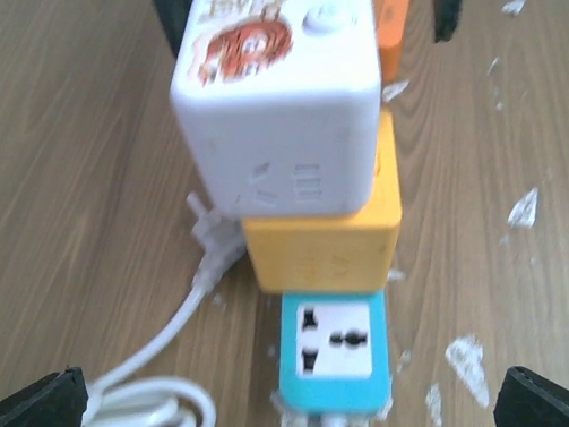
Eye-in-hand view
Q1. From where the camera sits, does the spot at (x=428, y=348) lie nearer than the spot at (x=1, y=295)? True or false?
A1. true

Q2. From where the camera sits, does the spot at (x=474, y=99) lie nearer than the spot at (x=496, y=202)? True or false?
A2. false

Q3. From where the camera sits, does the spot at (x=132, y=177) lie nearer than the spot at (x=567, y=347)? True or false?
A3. false

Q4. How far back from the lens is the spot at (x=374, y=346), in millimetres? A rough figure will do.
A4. roughly 198 mm

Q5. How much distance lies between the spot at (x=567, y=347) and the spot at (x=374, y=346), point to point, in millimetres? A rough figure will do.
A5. roughly 101 mm

